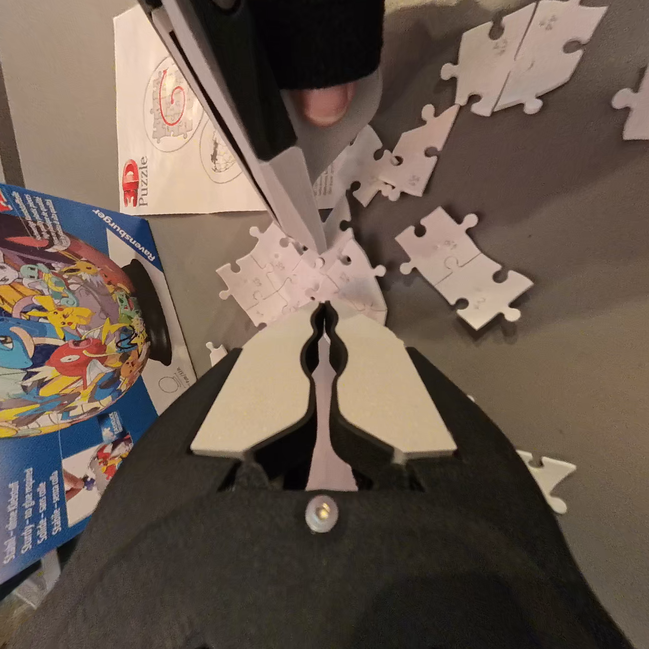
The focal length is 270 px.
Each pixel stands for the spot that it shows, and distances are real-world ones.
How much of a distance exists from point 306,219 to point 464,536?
0.378ft

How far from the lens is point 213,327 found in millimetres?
203

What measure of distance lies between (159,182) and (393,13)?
0.603 feet

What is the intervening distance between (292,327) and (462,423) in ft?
0.210

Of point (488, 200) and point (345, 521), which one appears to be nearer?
point (345, 521)

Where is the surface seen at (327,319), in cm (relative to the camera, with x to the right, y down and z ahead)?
(0.1, -0.2, 11.9)

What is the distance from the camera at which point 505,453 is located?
0.063 m

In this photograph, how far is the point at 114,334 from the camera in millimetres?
176

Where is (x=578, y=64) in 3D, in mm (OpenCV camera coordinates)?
(98, -100, 105)

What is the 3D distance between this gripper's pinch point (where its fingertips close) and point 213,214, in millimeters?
114

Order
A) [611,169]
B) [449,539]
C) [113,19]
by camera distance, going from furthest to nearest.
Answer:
[113,19] > [611,169] > [449,539]

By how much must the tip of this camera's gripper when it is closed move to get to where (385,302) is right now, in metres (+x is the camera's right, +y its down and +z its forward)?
(0.032, -0.001, 0.003)

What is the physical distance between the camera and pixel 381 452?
0.064 metres

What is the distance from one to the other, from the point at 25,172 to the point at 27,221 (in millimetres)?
244

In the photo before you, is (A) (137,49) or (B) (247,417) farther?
(A) (137,49)

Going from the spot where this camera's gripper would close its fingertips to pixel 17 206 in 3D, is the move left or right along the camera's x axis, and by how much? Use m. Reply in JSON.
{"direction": "left", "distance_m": 0.173}

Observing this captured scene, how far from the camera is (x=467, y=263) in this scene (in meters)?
0.126

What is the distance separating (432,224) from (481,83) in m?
0.060

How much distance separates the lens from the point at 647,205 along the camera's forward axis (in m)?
0.101

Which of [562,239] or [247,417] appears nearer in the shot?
[247,417]

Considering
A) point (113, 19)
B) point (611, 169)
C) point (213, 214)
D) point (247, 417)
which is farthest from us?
point (113, 19)

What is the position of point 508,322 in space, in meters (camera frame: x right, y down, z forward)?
(0.083, -0.001, 0.123)

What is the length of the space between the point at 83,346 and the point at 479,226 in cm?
22.3

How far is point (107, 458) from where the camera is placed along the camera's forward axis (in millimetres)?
153

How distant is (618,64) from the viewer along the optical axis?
0.328ft

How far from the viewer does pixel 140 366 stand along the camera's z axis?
18.3 centimetres

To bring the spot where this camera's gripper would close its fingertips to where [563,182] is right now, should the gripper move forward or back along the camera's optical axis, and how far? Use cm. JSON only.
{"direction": "back", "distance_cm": 3.3}
